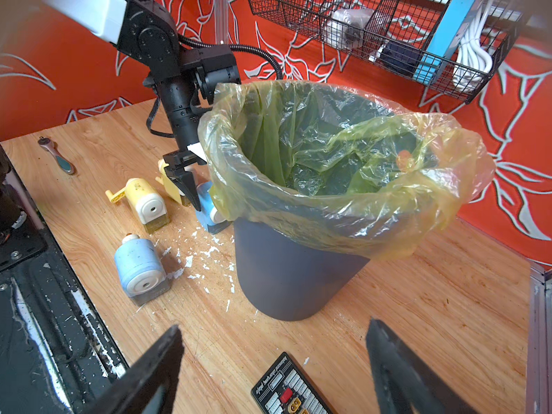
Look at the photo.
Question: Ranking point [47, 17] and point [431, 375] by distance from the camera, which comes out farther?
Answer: Point [47, 17]

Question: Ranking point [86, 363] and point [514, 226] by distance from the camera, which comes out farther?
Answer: Point [514, 226]

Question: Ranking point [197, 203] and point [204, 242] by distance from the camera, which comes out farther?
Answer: Point [204, 242]

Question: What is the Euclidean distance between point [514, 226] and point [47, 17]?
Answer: 1228 millimetres

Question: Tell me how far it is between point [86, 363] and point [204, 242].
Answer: 230 millimetres

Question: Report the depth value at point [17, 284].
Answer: 367 millimetres

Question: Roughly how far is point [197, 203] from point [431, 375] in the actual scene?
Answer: 385 millimetres

